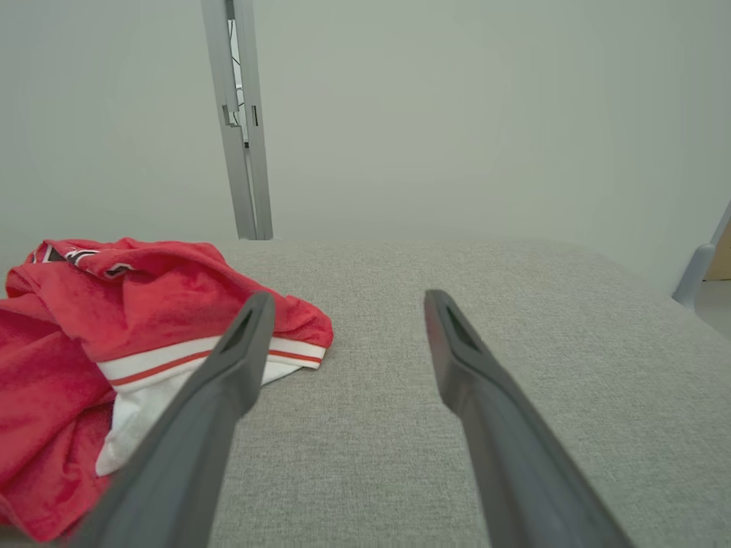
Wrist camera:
- How much further from the camera does the spot at (198, 37) appear to be than the spot at (569, 313)?
- Estimated 24.8cm.
- Work out how far the spot at (719, 106) is from the camera's viewpoint.
- 73.0cm.
- Which is the more distant of the spot at (294, 81) and the spot at (230, 506)?
- The spot at (294, 81) is the more distant one.
- The spot at (324, 103) — depth?
- Depth: 68.1cm.
- Quick one: depth of the spot at (515, 326)?
- The spot at (515, 326) sits about 33.9cm away.
- What's the straight distance from the spot at (719, 106) over to the spot at (294, 81)?
- 79.9cm or so.
